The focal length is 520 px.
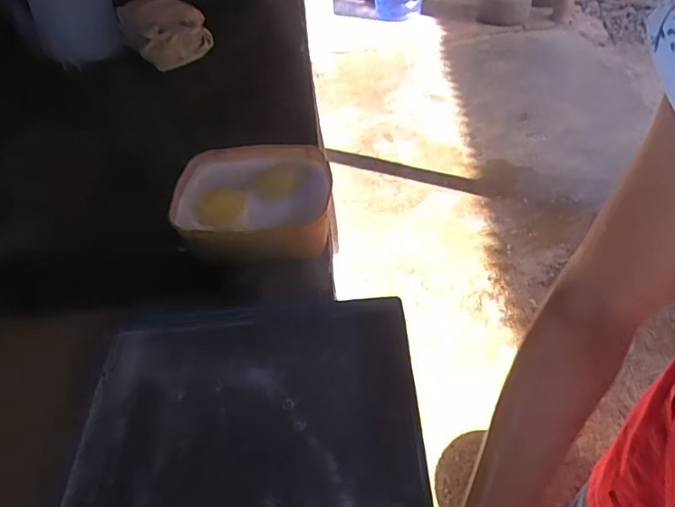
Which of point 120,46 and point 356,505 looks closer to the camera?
point 356,505

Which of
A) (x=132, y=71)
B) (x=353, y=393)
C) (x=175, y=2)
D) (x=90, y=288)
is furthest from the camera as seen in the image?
(x=132, y=71)

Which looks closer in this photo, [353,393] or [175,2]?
[353,393]

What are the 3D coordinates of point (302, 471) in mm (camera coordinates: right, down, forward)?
(-32, 211, 504)

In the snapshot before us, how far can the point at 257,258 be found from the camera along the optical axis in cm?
69.4

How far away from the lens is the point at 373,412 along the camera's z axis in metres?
0.54

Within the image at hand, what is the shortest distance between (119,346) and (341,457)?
0.29 metres

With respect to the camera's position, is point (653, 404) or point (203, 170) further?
point (203, 170)

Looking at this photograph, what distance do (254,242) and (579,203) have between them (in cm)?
156.1

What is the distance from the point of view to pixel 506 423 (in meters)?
0.36

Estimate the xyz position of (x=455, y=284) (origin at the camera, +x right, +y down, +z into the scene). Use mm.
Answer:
(384, 100, 1639)

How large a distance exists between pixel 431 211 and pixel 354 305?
1333 millimetres

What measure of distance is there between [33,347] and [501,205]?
153.2 centimetres

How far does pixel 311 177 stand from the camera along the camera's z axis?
0.75 meters

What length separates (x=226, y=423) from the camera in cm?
54.4

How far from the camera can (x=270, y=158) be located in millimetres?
763

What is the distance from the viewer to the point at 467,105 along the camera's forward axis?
241.2 cm

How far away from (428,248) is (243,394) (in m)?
1.28

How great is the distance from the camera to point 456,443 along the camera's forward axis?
4.091ft

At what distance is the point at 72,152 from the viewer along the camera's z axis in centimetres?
108.9

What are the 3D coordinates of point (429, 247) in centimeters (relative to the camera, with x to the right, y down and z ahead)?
(32.2, -2.1, 177.4)

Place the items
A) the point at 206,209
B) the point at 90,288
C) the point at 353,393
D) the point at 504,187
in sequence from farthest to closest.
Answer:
the point at 504,187 > the point at 90,288 > the point at 206,209 > the point at 353,393

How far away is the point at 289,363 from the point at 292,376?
18mm
